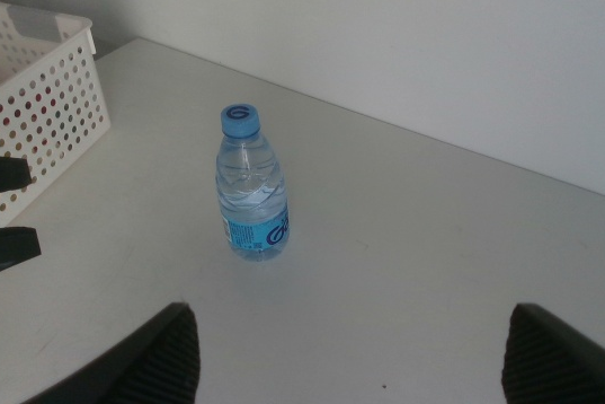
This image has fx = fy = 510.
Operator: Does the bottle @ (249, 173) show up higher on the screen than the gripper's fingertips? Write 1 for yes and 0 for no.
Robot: 1.
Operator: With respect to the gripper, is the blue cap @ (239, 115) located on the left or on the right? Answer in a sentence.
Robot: I'm going with left.
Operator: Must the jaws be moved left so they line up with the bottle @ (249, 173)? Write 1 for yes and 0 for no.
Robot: 1
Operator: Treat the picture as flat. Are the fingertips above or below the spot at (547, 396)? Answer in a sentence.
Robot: The fingertips appear above the spot at (547, 396) in the picture.
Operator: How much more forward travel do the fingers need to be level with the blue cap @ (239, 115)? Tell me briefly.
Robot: Approx. 32.9 centimeters.
